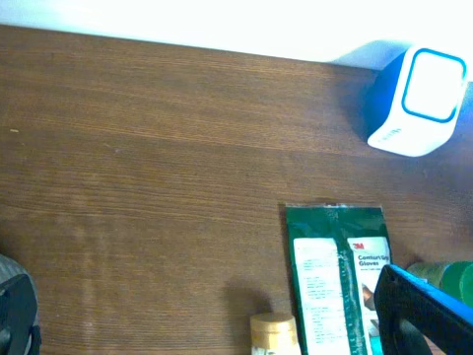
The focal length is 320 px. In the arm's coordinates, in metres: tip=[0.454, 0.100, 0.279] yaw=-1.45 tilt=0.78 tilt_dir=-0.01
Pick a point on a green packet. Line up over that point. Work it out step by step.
Green packet: at (338, 232)
Going straight down, the gripper lands at: (166, 284)
Offset right in the picture ≈ 0.215 m
Offset up in the picture ≈ 0.064 m
Picture right, in the arm's axes = (cos(yaw), sin(yaw)) = (cos(-1.45), sin(-1.45)) = (0.121, -0.993)
Picture up, in the arm's axes = (-sin(yaw), cos(yaw)) = (0.993, 0.121)
Move = offset right × picture right + offset up × picture up = 0.215 × (0.121, -0.993) + 0.064 × (0.993, 0.121) = (0.090, -0.206) m
New position = tip + move = (0.454, 0.100) + (0.090, -0.206) = (0.544, -0.106) m
Length of the move = √(0.090² + (-0.206)²) = 0.225 m
Lined up before the move (within 0.02 m)? 0.225 ≥ 0.02, so no
